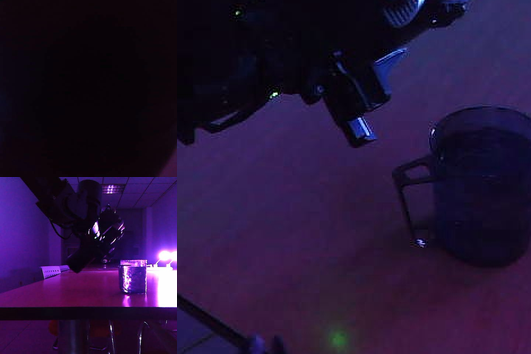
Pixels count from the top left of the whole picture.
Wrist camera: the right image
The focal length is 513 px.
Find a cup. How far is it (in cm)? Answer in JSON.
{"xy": [488, 184], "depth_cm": 33.9}
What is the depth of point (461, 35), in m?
0.655
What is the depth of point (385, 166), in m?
0.499
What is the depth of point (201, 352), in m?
1.264
